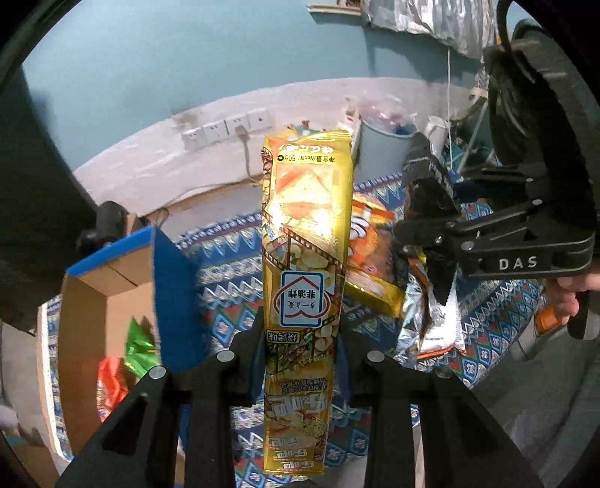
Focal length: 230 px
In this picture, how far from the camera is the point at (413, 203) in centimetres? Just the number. 12.4
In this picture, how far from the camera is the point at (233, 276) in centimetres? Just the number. 33.0
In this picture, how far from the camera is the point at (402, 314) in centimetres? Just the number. 28.2
